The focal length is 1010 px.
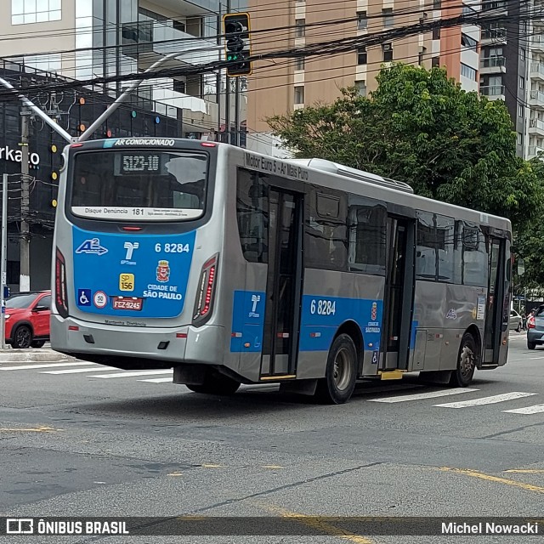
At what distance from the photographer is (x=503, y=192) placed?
35438 millimetres

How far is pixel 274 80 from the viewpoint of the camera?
7325cm

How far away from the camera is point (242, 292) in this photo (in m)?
12.3

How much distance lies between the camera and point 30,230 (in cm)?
4150

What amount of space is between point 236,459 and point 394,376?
6.80 meters

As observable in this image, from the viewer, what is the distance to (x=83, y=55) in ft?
169

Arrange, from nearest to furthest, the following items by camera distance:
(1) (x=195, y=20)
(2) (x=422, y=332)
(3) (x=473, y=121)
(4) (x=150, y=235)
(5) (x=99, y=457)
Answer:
(5) (x=99, y=457), (4) (x=150, y=235), (2) (x=422, y=332), (3) (x=473, y=121), (1) (x=195, y=20)

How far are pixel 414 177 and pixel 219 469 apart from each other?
2739cm

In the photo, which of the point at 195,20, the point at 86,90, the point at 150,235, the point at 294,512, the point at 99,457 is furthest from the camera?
the point at 195,20

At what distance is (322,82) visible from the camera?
72625 millimetres

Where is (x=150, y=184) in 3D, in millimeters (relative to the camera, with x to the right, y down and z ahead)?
(-1483, -1077, 12383)

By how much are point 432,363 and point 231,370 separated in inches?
223

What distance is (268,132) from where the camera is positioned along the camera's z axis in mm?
68062

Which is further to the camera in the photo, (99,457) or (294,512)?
(99,457)

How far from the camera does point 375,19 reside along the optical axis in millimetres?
68688

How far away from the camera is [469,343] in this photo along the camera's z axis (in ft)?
60.5

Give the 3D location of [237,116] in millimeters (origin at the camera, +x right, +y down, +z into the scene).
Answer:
(-1923, -8664, 56500)

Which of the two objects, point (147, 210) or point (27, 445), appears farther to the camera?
point (147, 210)

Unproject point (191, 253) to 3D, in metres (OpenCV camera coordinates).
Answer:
(-0.95, -0.22, 12.02)

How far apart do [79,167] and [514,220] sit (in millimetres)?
26966

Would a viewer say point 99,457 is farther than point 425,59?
No

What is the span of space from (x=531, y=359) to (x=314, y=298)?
55.4ft

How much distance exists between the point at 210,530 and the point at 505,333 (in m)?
13.9
